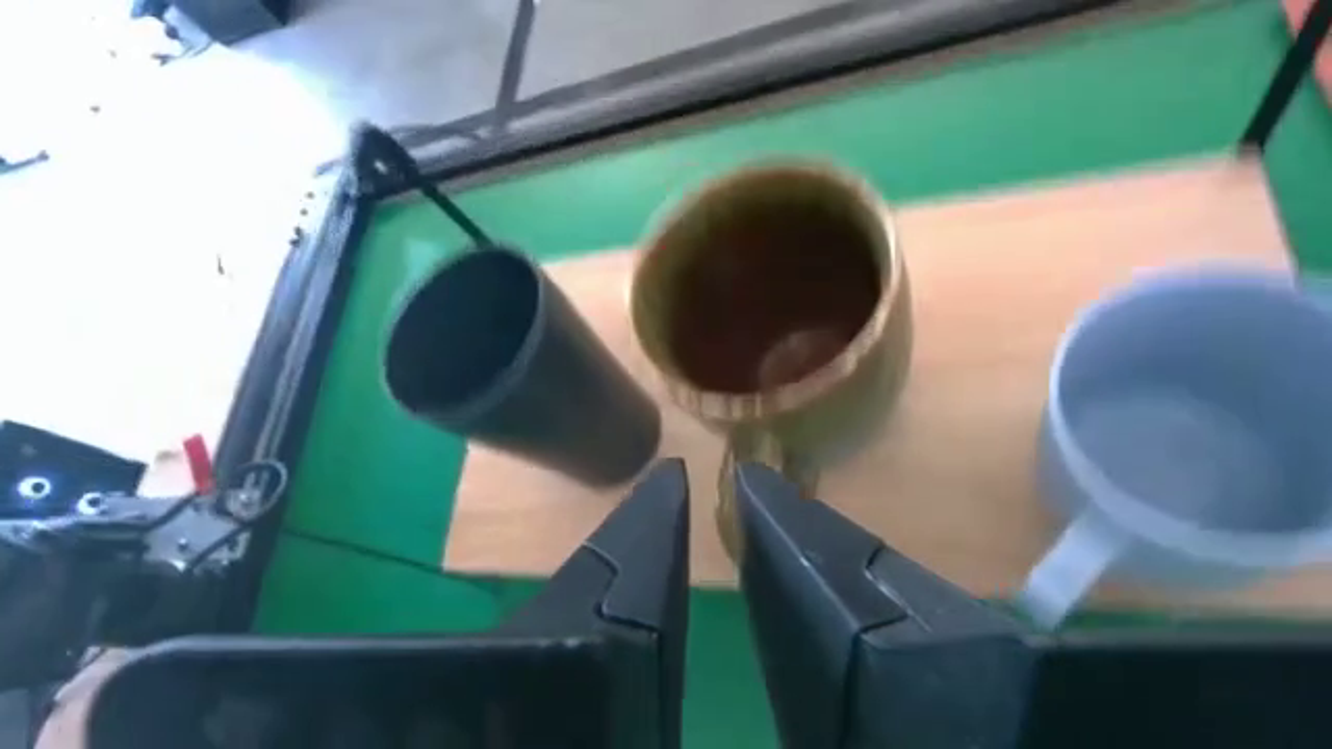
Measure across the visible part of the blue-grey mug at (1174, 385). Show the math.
Real size ≈ 10.5 cm
Edges: (1174, 271), (1174, 585)
Size in the image = 585 − 271 = 314 px
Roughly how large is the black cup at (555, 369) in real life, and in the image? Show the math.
Real size ≈ 12.9 cm
Edges: (401, 310), (656, 408)
Size in the image = √((656 − 401)² + (408 − 310)²) = 273 px
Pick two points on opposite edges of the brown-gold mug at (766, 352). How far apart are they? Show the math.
Real size ≈ 8.7 cm
Edges: (669, 394), (909, 293)
Size in the image = √((909 − 669)² + (394 − 293)²) = 260 px
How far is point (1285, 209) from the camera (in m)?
0.327
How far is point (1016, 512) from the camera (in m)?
0.278
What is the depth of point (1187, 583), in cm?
23.1
